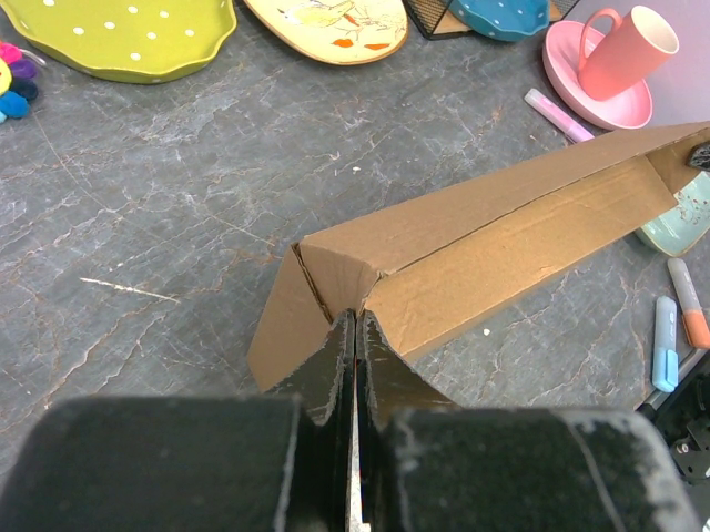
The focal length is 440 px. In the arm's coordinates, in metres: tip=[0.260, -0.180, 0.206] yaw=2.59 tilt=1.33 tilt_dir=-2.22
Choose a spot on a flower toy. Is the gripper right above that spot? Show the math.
Flower toy: pixel (18, 89)
Going straight down, the gripper lands at: (265, 399)
Gap right in the picture: about -0.208 m
Gap up in the picture: about 0.215 m
Picture right, in the arm's axes = (cos(yaw), sin(yaw)) = (cos(2.59), sin(2.59)) = (-0.852, 0.524)
Picture up, in the arm's axes = (-sin(yaw), cos(yaw)) = (-0.524, -0.852)
Move = gap right * picture right + gap up * picture up = -0.208 * (-0.852, 0.524) + 0.215 * (-0.524, -0.852) = (0.065, -0.292) m
Target = tip + move = (0.260, -0.180) + (0.065, -0.292) = (0.325, -0.472) m
Distance to move = sqrt(0.065^2 + (-0.292)^2) = 0.299 m
Lined up (within 0.02 m)? 0.299 >= 0.02, so no
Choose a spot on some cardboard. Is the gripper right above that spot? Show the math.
Cardboard: pixel (445, 270)
Going straight down, the gripper lands at: (265, 399)
Gap right in the picture: about 0.054 m
Gap up in the picture: about 0.039 m
Picture right, in the arm's axes = (cos(yaw), sin(yaw)) = (cos(2.59), sin(2.59)) = (-0.852, 0.524)
Picture up, in the arm's axes = (-sin(yaw), cos(yaw)) = (-0.524, -0.852)
Move = gap right * picture right + gap up * picture up = 0.054 * (-0.852, 0.524) + 0.039 * (-0.524, -0.852) = (-0.066, -0.005) m
Target = tip + move = (0.260, -0.180) + (-0.066, -0.005) = (0.194, -0.185) m
Distance to move = sqrt((-0.066)^2 + (-0.005)^2) = 0.066 m
Lined up (within 0.02 m)? 0.066 >= 0.02, so no
